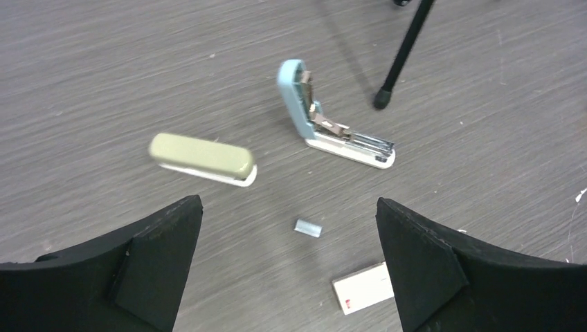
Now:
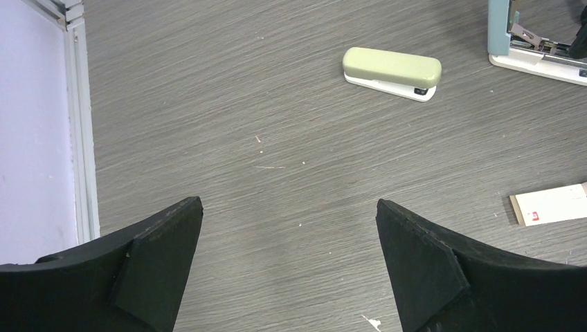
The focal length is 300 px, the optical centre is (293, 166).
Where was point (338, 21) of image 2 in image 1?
[154, 98]
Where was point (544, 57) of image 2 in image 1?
[345, 143]
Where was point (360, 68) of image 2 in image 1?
[168, 157]
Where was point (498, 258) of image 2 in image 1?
on the gripper
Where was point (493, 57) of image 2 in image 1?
[306, 139]
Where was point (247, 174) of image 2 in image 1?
hidden
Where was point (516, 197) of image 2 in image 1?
[334, 284]
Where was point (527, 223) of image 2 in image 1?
[345, 311]
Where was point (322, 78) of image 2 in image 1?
[134, 163]
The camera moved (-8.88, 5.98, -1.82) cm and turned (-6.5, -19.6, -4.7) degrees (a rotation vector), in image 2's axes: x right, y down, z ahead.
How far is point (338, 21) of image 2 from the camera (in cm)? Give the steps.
Match in image 1: (154, 98)
Lens distortion: small
With the camera's turn undone = (154, 98) rotated by (6.5, 19.6, 4.7) degrees = (270, 62)
Disparity in x = 270 − 338 = -68 px
Pixels from centre = 270 − 293 = -23 px
Depth = (focal length × move right − pixels from centre × move ahead) / disparity = (300 × (-8.88) − (-23) × (-1.82)) / (-68) = (-2664 − 41.86) / (-68) = -2705.86 / (-68) = 39.8 cm
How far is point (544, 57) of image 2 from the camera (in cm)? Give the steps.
Match in image 1: (345, 143)
Lens distortion: small
With the camera's turn undone = (345, 143) rotated by (6.5, 19.6, 4.7) degrees = (468, 112)
Disparity in x = 468 − 544 = -76 px
Pixels from centre = 468 − 293 = 175 px
Depth = (focal length × move right − pixels from centre × move ahead) / disparity = (300 × (-8.88) − 175 × (-1.82)) / (-76) = (-2664 − (-318.5)) / (-76) = -2345.5 / (-76) = 30.9 cm
